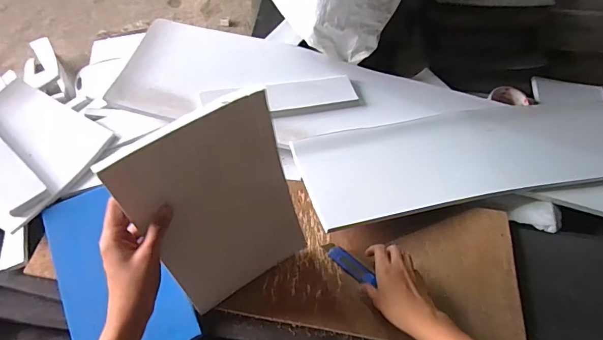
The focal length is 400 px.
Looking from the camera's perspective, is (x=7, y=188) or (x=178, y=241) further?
(x=7, y=188)

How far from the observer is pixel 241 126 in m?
0.410

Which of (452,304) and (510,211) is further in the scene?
(510,211)

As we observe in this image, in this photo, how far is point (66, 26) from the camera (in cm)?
105.9

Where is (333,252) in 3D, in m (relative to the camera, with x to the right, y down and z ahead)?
(0.047, 0.123, 0.597)

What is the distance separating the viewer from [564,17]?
2.747ft

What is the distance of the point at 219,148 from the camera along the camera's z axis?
41.4 centimetres

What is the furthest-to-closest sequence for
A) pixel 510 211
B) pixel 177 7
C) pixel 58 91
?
pixel 177 7 → pixel 58 91 → pixel 510 211

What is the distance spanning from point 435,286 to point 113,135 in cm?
57.1

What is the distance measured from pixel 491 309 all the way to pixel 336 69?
0.503 meters

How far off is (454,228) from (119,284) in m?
0.476

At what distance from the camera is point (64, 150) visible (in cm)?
66.9

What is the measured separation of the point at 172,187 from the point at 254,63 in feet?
1.457

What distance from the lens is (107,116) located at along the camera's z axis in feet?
2.373

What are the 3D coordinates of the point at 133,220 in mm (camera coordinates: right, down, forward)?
(-163, 49, 390)

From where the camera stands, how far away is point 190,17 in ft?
3.509

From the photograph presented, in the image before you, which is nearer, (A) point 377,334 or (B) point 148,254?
(B) point 148,254

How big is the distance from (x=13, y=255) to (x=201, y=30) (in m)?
0.500

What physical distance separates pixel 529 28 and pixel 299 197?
64.9 centimetres

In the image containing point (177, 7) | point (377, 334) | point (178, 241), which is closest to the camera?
point (178, 241)

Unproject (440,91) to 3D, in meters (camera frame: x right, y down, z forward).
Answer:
(0.287, -0.162, 0.829)

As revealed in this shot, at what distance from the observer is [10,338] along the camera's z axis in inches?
23.24

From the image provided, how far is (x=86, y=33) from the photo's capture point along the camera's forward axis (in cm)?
104.2
